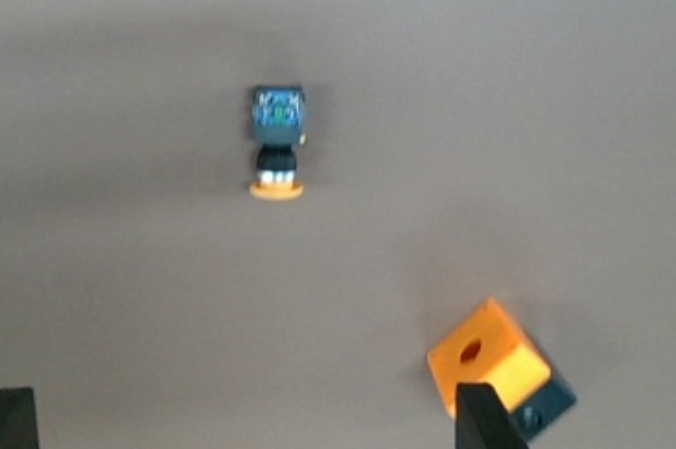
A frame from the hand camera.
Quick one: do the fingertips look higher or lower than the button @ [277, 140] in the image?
lower
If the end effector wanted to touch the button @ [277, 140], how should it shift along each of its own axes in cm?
right by 0.2 cm, up by 1.9 cm, forward by 34.4 cm
